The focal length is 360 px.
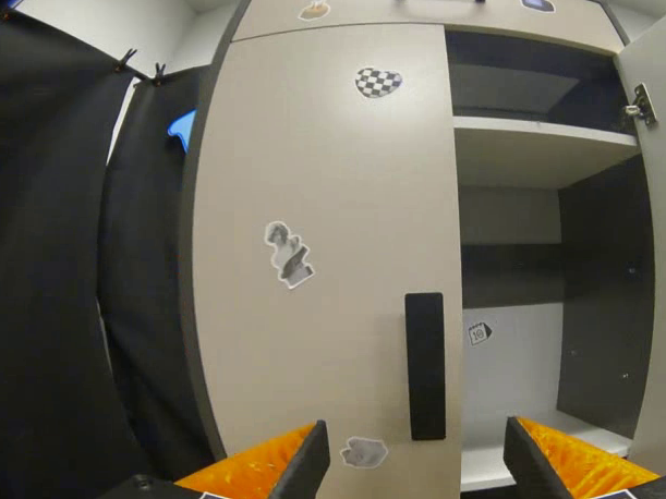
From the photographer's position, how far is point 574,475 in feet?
0.23

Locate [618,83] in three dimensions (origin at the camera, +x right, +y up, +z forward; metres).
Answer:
(0.337, 0.259, 0.284)

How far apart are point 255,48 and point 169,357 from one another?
0.83 meters

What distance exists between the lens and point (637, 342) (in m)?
0.28

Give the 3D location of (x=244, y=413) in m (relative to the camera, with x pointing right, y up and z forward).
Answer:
(-0.096, -0.176, 0.301)

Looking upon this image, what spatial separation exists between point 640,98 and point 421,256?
13.08 inches

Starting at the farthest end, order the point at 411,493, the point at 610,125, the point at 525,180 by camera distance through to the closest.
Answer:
the point at 525,180, the point at 610,125, the point at 411,493

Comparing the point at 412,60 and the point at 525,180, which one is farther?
the point at 525,180

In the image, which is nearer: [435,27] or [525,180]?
[435,27]

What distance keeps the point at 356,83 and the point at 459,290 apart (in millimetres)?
251

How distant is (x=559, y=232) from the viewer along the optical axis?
538 millimetres

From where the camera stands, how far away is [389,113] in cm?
30.8

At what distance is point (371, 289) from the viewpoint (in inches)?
11.62

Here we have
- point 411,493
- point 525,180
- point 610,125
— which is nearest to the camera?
point 411,493

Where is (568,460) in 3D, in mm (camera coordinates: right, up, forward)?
(79, -86, 81)

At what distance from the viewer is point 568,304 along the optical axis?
48.5cm

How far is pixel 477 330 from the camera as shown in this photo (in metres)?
0.56

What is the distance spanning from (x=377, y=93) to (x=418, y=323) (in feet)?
0.82

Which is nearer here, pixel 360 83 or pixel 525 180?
pixel 360 83

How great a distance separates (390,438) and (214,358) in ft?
0.62

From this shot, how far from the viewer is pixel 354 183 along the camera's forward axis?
0.30 meters

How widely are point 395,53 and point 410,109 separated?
0.282 feet

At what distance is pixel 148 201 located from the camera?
87.9cm
